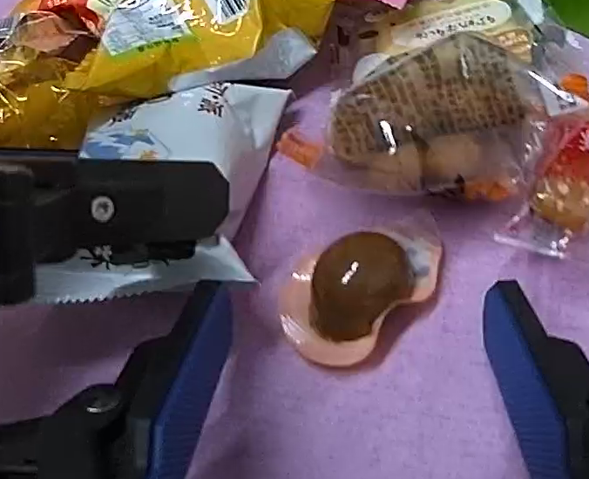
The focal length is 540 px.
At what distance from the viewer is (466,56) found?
4.94 inches

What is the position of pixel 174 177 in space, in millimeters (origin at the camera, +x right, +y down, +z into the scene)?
(-28, -14, 121)

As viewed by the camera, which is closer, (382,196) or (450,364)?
(450,364)

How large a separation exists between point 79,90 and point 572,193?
0.540 ft

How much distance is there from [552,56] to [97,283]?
16.3 cm

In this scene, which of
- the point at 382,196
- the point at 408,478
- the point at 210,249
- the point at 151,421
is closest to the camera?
the point at 151,421

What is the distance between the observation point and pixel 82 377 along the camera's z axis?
0.146 meters

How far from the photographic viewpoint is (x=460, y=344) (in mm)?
126

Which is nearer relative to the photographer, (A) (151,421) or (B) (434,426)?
(A) (151,421)

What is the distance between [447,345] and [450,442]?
25 mm

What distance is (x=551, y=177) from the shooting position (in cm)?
12.4

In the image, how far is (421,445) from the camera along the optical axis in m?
0.114

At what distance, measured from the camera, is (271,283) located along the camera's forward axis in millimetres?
151

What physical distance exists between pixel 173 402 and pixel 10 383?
0.096 meters

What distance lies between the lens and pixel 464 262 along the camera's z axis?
139mm

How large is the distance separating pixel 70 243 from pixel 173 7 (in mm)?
106

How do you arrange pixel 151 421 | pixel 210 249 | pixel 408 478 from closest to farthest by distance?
pixel 151 421
pixel 408 478
pixel 210 249

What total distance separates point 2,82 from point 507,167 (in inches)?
7.05

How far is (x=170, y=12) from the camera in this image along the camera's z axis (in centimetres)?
16.9

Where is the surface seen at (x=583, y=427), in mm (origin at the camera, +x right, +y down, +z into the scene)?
(44, 31, 72)

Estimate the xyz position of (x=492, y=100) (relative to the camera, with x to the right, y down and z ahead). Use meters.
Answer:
(0.049, -0.034, 0.123)

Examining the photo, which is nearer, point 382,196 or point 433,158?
point 433,158

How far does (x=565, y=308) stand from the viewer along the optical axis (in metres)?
0.123
